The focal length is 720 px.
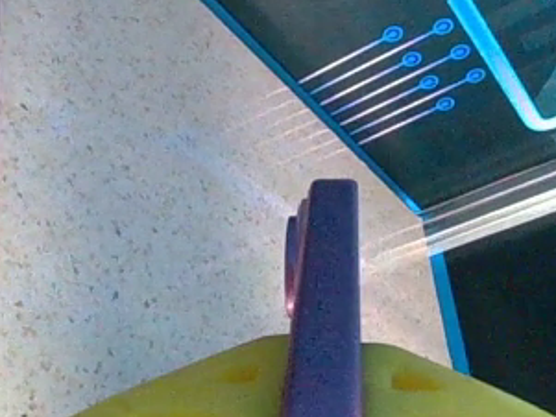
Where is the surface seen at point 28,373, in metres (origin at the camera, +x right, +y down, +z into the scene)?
(-0.091, 0.060, 0.277)

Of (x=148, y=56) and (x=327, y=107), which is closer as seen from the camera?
(x=148, y=56)

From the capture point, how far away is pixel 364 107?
67.0 centimetres

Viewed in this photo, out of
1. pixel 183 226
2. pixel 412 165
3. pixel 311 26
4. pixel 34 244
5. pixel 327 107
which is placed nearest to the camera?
pixel 34 244

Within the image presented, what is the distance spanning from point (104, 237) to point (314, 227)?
253 mm

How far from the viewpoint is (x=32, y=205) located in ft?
1.001

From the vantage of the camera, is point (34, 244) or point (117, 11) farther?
point (117, 11)

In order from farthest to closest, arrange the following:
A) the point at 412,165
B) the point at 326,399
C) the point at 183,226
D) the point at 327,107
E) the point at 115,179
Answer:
the point at 412,165 > the point at 327,107 > the point at 183,226 > the point at 115,179 > the point at 326,399

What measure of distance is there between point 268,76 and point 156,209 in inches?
8.54

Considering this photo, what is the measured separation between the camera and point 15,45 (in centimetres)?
32.8

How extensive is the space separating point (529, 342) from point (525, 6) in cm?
34.3

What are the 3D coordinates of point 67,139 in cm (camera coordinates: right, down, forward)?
(-9.8, -3.3, 33.8)

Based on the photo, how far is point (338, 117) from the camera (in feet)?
2.229

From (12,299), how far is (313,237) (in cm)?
21.4

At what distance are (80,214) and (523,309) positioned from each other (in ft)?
1.820

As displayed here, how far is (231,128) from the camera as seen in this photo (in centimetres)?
47.9

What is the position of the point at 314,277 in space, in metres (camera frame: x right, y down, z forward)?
(0.005, 0.008, 0.088)

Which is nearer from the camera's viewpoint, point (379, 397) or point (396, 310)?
point (379, 397)

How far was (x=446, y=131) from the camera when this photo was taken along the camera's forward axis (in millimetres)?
709

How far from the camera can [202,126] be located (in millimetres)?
447

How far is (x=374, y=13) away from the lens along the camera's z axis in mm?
576

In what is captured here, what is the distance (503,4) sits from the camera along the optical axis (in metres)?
0.577

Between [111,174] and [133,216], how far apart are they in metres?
0.023
